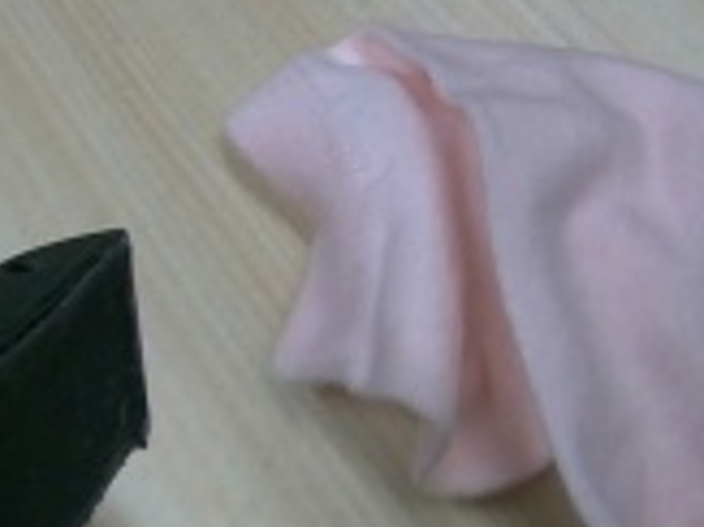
### is the camera less than 20 inches away from the point at (248, 213)
Reply YES or NO.
YES

### How far away does the point at (602, 144) sit from the point where this was shot?
approximately 5.8 inches

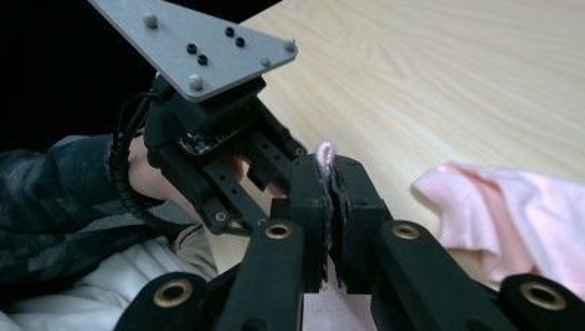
### is the camera less than 20 inches away from the point at (237, 112)
Reply YES or NO.
YES

### How far away does the point at (304, 165) sit from the point where this was shot?
approximately 3.8 inches

